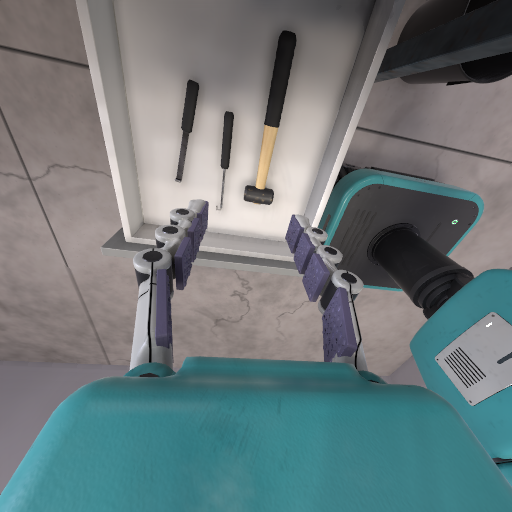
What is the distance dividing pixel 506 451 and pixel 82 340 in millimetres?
1994

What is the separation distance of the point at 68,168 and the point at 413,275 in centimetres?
129.0

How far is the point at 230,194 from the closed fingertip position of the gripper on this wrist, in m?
0.279

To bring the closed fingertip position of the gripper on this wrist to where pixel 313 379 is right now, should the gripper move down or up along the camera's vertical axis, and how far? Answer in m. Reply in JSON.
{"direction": "down", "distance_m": 0.047}

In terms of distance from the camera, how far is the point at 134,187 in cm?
37.1

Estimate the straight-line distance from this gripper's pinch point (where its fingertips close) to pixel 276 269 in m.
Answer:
0.269

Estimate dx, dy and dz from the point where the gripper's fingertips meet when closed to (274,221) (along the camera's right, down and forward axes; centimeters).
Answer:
(4.4, -5.6, 29.3)

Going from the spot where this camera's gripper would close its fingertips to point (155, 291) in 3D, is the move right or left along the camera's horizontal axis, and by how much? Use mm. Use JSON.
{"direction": "left", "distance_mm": 32}

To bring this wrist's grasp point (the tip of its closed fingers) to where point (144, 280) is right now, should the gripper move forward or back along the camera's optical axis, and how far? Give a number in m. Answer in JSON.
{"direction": "back", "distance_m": 0.063}

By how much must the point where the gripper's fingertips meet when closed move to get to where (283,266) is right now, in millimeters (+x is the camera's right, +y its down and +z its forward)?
(60, 39, 266)

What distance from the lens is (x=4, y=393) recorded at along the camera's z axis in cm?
137.6

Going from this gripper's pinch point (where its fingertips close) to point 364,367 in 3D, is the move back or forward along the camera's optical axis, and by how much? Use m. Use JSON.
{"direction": "back", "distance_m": 0.077}

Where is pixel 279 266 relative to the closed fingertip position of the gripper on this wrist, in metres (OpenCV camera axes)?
(0.052, 0.039, 0.263)

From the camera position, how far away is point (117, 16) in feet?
0.867

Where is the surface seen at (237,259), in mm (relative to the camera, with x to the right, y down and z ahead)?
(-37, 7, 405)

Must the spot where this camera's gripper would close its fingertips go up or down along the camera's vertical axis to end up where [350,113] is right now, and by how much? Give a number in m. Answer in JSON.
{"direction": "up", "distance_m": 0.188}

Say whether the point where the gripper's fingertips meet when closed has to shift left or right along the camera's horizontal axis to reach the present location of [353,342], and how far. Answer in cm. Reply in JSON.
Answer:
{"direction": "right", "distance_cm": 3.8}

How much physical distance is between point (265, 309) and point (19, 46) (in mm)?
1441

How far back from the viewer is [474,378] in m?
0.418

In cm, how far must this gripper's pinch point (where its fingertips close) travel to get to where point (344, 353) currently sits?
9.9
